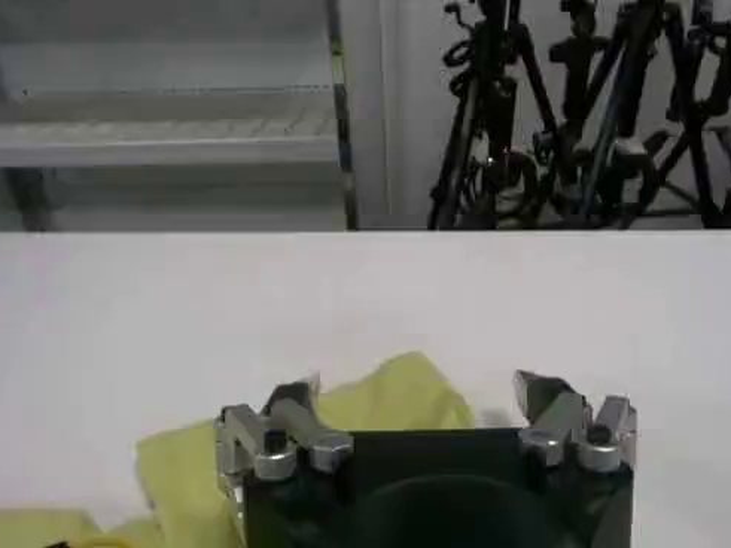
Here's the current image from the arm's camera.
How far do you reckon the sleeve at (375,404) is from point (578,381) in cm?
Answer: ~10.6 centimetres.
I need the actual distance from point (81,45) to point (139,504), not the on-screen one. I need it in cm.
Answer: ~129.0 centimetres.
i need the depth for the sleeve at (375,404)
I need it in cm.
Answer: ~24.7 centimetres.
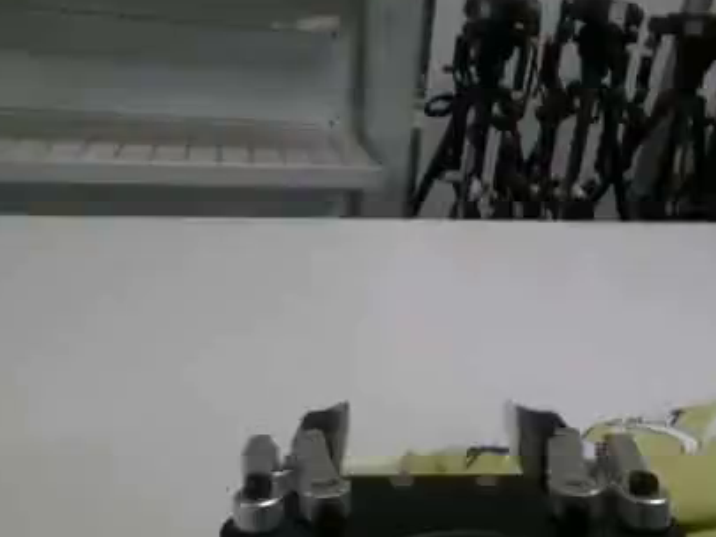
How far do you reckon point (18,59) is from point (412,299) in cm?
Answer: ~115.9 centimetres.
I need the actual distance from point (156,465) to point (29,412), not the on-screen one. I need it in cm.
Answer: ~8.3 centimetres.
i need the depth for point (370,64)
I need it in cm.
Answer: ~125.1 centimetres.
